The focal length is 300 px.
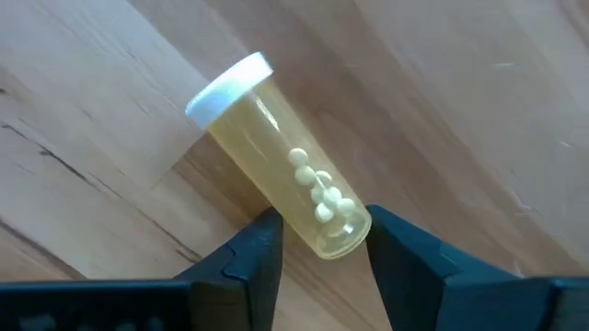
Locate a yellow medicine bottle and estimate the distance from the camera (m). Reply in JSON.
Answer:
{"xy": [275, 157], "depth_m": 0.089}

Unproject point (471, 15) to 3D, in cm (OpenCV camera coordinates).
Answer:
(5.8, -5.1, 10.0)

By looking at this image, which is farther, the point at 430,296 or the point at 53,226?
the point at 53,226

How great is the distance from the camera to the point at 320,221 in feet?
0.300

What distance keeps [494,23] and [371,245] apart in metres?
0.087

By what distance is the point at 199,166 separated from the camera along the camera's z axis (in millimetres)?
107

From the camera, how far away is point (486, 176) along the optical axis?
11.4cm

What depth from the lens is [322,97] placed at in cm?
10.4

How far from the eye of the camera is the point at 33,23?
94mm

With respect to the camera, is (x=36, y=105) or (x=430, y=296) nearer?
(x=430, y=296)

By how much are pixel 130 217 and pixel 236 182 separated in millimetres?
42

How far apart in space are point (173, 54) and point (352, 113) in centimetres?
6.4

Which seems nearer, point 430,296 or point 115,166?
point 430,296

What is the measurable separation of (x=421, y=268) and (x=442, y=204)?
56 mm

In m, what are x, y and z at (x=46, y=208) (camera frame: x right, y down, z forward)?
(-0.093, 0.015, 0.108)

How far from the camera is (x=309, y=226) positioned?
0.093m

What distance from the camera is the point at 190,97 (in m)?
0.102

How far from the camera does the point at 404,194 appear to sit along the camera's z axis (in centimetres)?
11.4
